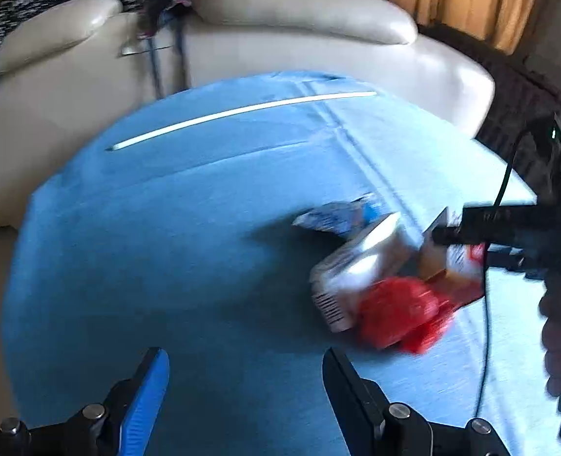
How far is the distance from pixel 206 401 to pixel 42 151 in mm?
815

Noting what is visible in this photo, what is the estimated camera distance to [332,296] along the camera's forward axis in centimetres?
21.2

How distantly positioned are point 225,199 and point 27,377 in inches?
10.13

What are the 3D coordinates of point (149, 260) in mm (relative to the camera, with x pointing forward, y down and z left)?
(247, 27, 116)

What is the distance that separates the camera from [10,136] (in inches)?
21.35

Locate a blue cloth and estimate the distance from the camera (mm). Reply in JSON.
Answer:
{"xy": [195, 243], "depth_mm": 266}

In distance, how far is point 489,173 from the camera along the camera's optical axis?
0.494 meters

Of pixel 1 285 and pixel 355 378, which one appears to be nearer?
pixel 355 378

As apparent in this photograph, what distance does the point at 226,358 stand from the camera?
196 mm

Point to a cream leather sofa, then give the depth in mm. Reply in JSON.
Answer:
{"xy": [293, 32], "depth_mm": 584}

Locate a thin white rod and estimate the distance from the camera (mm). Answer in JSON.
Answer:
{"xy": [242, 110], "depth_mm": 479}

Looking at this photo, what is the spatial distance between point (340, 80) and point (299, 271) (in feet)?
1.911

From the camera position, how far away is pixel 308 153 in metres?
0.401

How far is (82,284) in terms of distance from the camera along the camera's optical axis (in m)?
0.218

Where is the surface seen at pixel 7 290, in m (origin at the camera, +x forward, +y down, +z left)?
(0.193, 0.048, 0.260)

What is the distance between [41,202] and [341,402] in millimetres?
380

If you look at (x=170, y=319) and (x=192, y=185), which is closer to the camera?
(x=170, y=319)

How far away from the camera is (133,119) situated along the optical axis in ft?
1.448

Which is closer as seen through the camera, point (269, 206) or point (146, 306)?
point (146, 306)

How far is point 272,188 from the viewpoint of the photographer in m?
0.335
